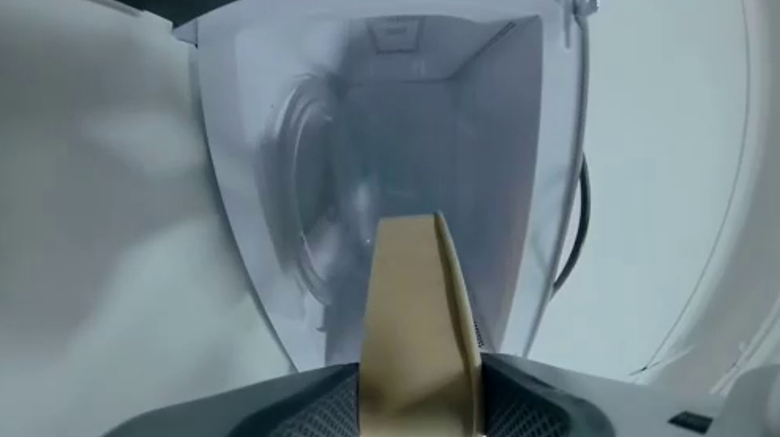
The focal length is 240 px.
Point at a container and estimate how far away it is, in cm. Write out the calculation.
Position in the image: (419, 339)
Opposite edges: (365, 339), (476, 339)
Size in pixels = 476 − 365 = 111 px
Actual size ≈ 4.8 cm
Depth = focal length × actual size ÷ size in pixels = 240 × 4.8 ÷ 111 = 10.4 cm
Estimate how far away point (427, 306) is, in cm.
10.6
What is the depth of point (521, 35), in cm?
12.4
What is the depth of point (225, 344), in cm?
16.1
